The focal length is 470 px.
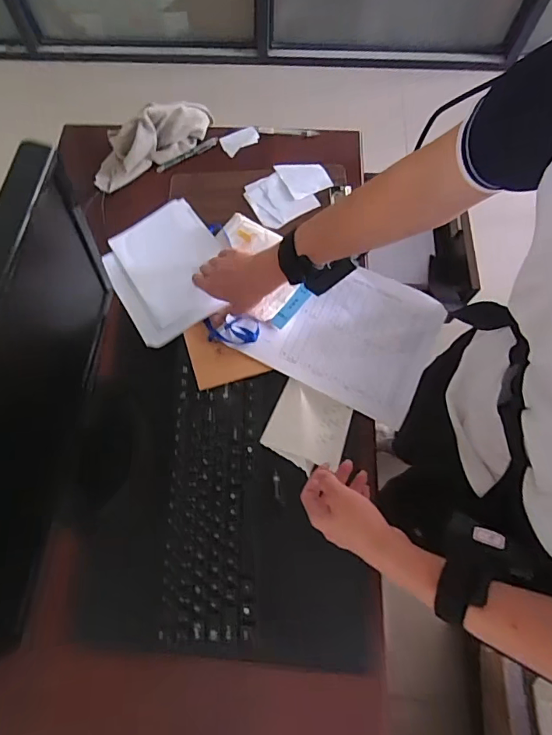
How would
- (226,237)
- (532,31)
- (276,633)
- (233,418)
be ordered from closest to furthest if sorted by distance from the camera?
(276,633)
(233,418)
(226,237)
(532,31)

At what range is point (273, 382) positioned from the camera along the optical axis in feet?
2.260

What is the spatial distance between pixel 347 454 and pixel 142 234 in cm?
49.6

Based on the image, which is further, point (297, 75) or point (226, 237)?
point (297, 75)

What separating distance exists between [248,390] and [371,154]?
1.760m

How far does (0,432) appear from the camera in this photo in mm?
620

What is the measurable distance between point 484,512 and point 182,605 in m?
0.363

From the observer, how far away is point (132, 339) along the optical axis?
685 mm

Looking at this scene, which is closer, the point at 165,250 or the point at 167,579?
the point at 167,579

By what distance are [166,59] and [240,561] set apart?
1952 millimetres

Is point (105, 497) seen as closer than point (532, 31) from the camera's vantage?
Yes

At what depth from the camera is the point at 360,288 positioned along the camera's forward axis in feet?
2.403

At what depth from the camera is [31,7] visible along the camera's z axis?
62.51 inches

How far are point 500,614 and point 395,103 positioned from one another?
2023 millimetres

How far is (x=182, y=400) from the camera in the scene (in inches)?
26.55

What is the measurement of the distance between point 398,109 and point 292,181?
1.442 metres

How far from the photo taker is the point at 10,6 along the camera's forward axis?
1.571 metres

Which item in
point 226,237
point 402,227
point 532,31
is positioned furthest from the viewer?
point 532,31

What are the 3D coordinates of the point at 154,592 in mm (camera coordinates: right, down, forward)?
(-151, 266, 596)

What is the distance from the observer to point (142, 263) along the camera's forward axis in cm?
76.2

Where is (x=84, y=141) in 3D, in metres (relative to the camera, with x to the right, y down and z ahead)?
(-0.381, -0.450, 0.845)

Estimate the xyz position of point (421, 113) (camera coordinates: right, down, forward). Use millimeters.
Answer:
(605, -1082, 1894)

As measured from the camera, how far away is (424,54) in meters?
1.722
